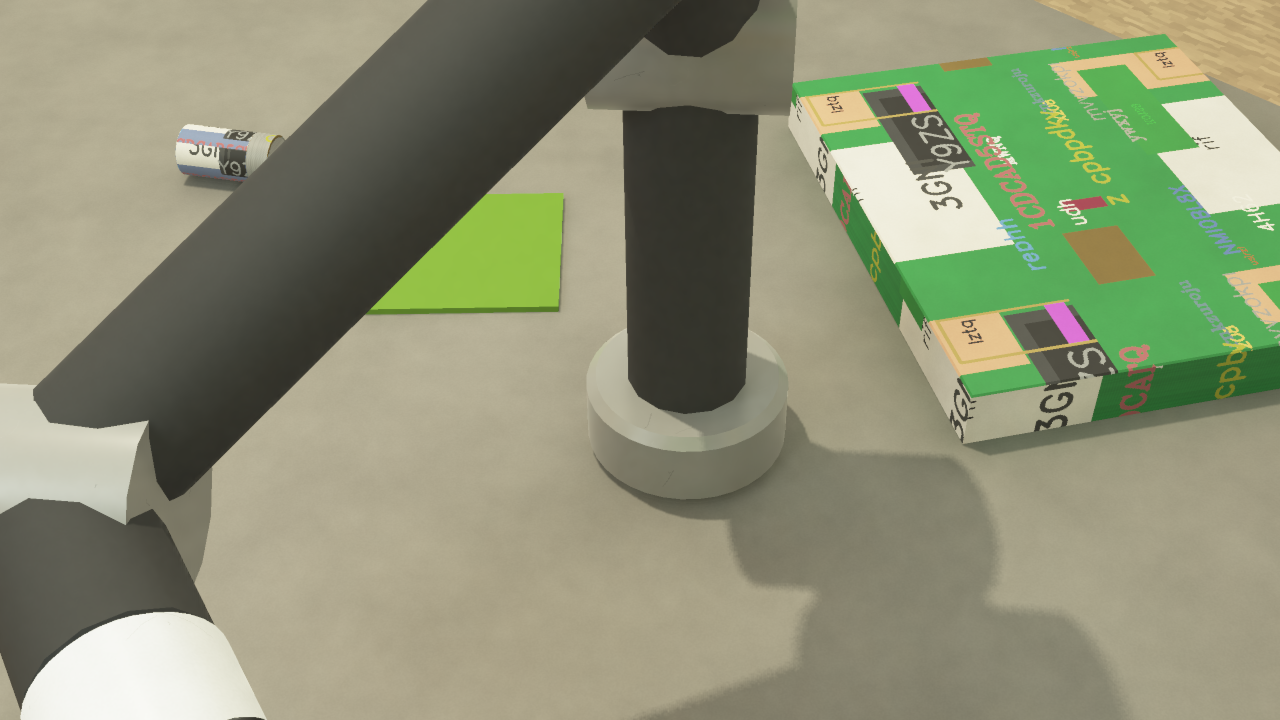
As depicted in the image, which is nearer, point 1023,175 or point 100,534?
point 100,534

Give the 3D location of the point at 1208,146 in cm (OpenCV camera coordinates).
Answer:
(28.0, -10.5, 74.4)

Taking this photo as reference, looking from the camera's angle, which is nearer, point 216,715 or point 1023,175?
point 216,715

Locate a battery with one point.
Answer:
(223, 151)

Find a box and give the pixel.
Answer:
[1059,228]

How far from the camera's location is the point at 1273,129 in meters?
0.804

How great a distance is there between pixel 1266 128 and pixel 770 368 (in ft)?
1.190

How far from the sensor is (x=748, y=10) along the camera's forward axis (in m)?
0.468

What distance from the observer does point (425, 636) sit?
22.00 inches

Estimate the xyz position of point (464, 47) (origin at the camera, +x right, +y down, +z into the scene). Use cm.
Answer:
(-4.6, -8.2, 39.5)

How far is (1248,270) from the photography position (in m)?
0.670

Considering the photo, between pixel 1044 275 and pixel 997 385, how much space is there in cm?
7.9

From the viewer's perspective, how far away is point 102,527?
0.376m

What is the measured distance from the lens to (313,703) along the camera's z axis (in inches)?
21.15

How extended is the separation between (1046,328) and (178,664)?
0.416 metres

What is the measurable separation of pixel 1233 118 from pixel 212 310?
564mm

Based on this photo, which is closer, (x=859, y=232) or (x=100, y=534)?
(x=100, y=534)

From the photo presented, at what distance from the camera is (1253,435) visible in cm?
63.3

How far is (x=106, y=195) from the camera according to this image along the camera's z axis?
0.771 metres
